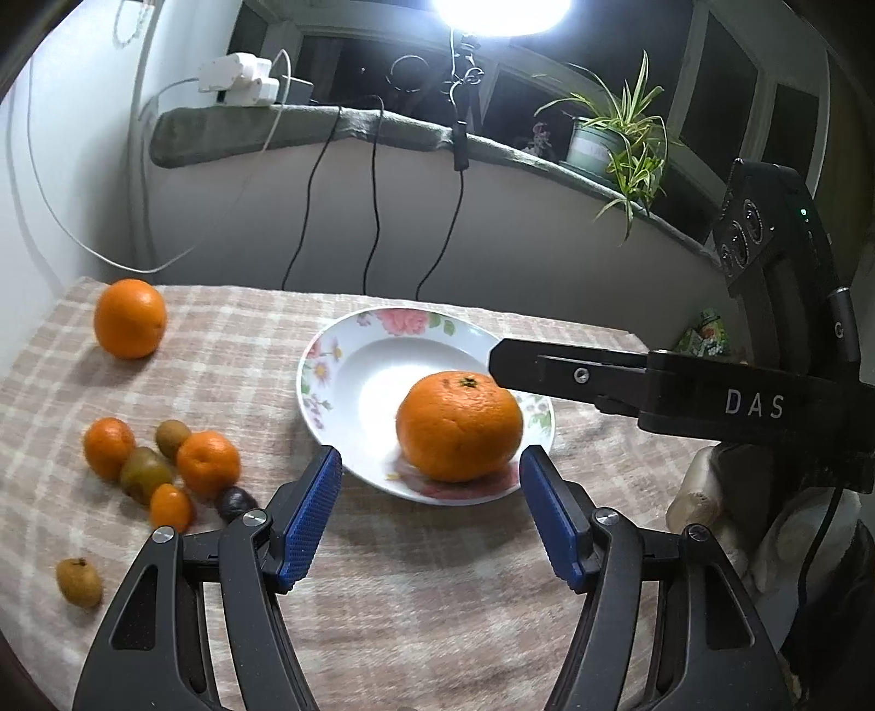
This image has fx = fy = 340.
Q1. For which would a laser rangefinder at the camera measure a shorter light flight time: the large orange at pixel (457, 423) or the potted plant at pixel (608, 139)?
A1. the large orange

Q2. If the photo were rotated 360 degrees, which side would the padded ledge at pixel (186, 137) end up on, left or right?
A2. left

Q3. Of the large orange at pixel (457, 423) or the potted plant at pixel (608, 139), which one would someone be wrong to call the one on the left in this photo?
A3. the potted plant

Q4. Would rotating the camera to the left push the padded ledge at pixel (186, 137) further from the centre of view?
A4. no

Q5. Suppose both were swapped for identical balls at the same spots. Which ball would appear tinier, the padded ledge at pixel (186, 137) or the potted plant at pixel (608, 139)?
A5. the potted plant

Q6. If I put my fingers on the left side of the large orange at pixel (457, 423), from the camera's view, are they between the large orange at pixel (457, 423) and the potted plant at pixel (608, 139)?
A6. no

